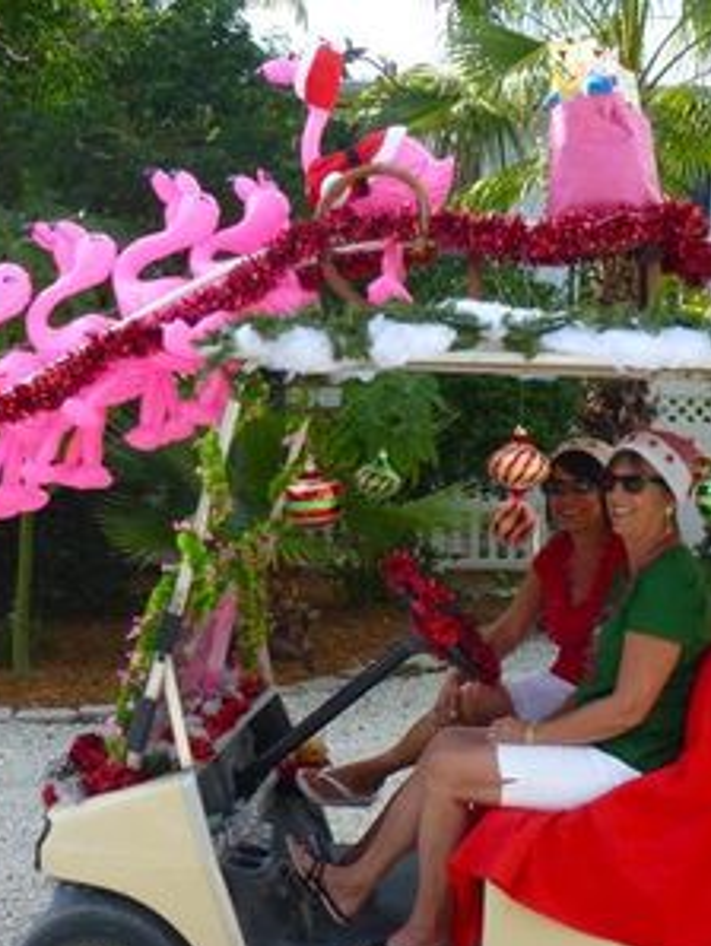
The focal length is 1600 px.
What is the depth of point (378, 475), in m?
4.56
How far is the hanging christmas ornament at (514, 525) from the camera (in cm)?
468.8
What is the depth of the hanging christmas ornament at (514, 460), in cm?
430.1
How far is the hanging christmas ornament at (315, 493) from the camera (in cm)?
405.5
